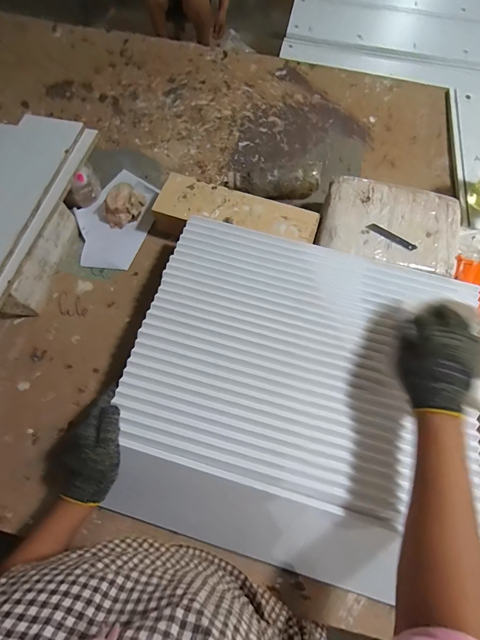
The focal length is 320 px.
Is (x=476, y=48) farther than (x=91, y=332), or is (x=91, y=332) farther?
(x=476, y=48)

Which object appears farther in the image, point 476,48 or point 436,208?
point 476,48

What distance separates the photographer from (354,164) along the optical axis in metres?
0.791

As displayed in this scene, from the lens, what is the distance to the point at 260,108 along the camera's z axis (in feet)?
2.765

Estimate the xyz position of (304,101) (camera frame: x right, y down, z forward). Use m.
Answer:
(0.172, -0.586, 0.848)

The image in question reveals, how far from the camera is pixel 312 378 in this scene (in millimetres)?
521

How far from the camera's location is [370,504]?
43.5cm

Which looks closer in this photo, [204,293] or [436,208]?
[204,293]

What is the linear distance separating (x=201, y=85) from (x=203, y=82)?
0.013m

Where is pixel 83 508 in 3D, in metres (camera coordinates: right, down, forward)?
(-0.207, 0.249, 0.418)

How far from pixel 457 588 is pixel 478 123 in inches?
38.97

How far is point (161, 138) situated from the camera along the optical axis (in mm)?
806

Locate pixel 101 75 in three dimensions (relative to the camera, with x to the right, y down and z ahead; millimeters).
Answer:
(-375, -664, 860)

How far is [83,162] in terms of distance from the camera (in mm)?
674

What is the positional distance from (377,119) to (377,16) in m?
0.619

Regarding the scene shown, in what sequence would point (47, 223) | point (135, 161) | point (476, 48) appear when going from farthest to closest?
1. point (476, 48)
2. point (135, 161)
3. point (47, 223)

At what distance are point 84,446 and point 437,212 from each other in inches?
29.55

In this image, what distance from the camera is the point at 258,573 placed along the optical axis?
0.479 meters

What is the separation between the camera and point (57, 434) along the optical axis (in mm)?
551

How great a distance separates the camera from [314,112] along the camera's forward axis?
2.771ft

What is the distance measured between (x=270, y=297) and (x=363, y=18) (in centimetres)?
120.6

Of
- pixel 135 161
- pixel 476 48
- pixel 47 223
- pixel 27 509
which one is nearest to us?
pixel 27 509

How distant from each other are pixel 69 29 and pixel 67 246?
76.2 cm
